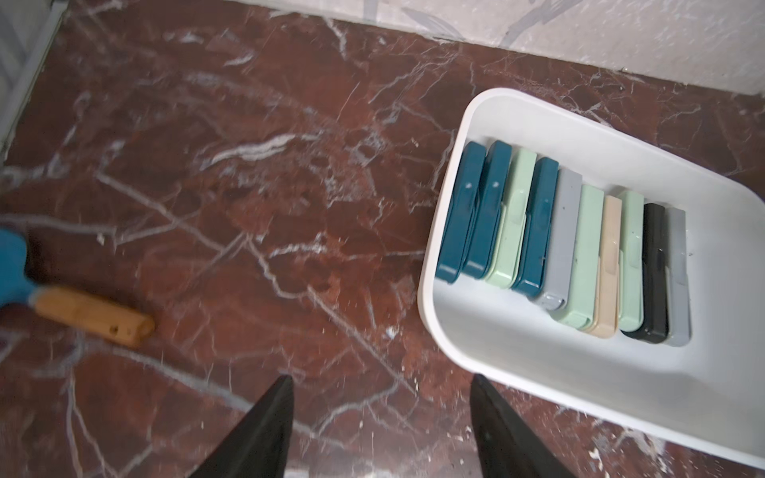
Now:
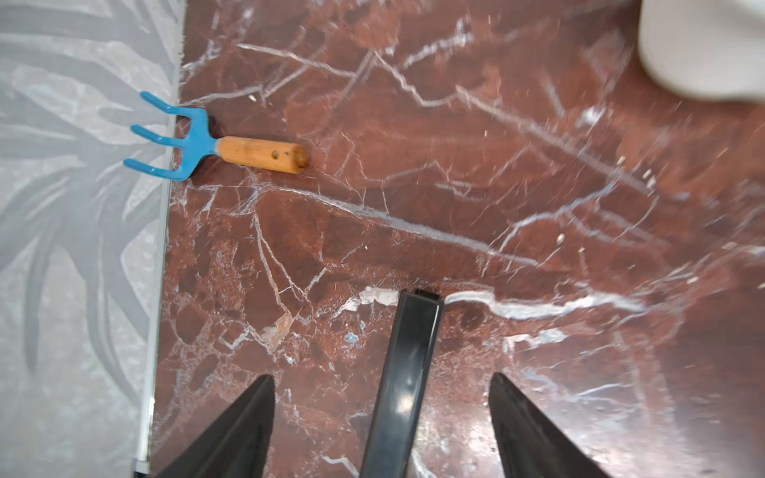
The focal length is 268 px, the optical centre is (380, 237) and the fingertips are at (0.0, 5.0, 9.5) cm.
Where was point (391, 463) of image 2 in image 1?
out of view
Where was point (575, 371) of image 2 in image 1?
out of view
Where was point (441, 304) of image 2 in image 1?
out of view
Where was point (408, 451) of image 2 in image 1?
out of view
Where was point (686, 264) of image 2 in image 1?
[427, 448]
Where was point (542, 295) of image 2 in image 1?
[342, 473]
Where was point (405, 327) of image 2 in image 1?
out of view
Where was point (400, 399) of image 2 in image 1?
out of view
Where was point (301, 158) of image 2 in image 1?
[146, 331]
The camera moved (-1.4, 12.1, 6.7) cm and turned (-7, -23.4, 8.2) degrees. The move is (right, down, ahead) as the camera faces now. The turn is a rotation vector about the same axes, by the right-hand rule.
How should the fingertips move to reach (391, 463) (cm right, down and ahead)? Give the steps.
In image 1: out of view, so can't triangulate
Depth by eye ~ 15.3 cm
Right of the camera ~ 0.6 cm
Down from the camera ~ 12.2 cm
From the fingertips = (right, down, depth) - fingertips = (0.6, 12.2, 15.3) - (0.0, 5.0, 9.5) = (0.6, 7.2, 5.8) cm
Would the fingertips close on that exact spot? no
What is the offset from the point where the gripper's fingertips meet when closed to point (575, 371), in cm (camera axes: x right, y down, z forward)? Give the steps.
In image 1: out of view, so can't triangulate
Depth by eye ~ 16.2 cm
Right of the camera ~ 11.8 cm
Down from the camera ~ 7.7 cm
From the fingertips = (right, down, depth) - fingertips = (11.8, 7.7, 16.2) - (0.0, 5.0, 9.5) = (11.8, 2.7, 6.7) cm
Would the fingertips close on that exact spot? no
